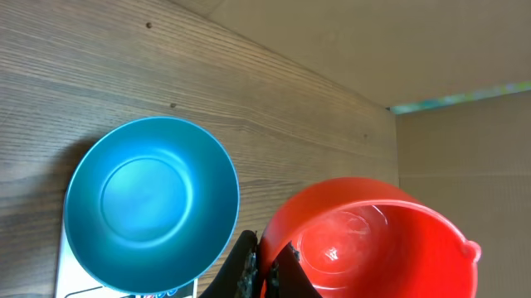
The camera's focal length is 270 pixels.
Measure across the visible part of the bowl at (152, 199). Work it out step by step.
Actual size ~ 16.3 cm
Edge pixels: (86, 271), (216, 141)
Size in the image = sqrt((216 - 86)**2 + (271 - 141)**2) = 184 px
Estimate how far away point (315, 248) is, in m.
0.109
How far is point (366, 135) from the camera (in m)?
0.762
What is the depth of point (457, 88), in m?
0.696
